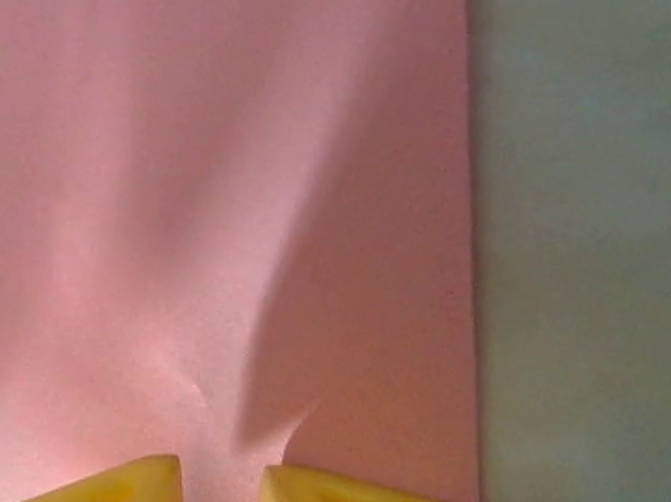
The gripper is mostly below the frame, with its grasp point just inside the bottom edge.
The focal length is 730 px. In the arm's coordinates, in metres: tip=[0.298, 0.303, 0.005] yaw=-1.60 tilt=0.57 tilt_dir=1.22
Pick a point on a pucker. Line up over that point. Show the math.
Pucker: at (212, 386)
Going straight down, the gripper lands at: (253, 492)
Offset right in the image ≈ -0.004 m
Offset up in the image ≈ 0.014 m
Image right, in the arm's axes = (cos(yaw), sin(yaw)) = (cos(-1.60), sin(-1.60)) = (-0.029, -1.000)
Image up, in the arm's axes = (-sin(yaw), cos(yaw)) = (1.000, -0.029)
Move = offset right × image right + offset up × image up = -0.004 × (-0.029, -1.000) + 0.014 × (1.000, -0.029) = (0.014, 0.004) m
Target = tip + move = (0.298, 0.303) + (0.014, 0.004) = (0.312, 0.307) m
Length of the move = √(0.014² + 0.004²) = 0.015 m
Lined up before the move (within 0.02 m)? 0.015 < 0.02, so yes
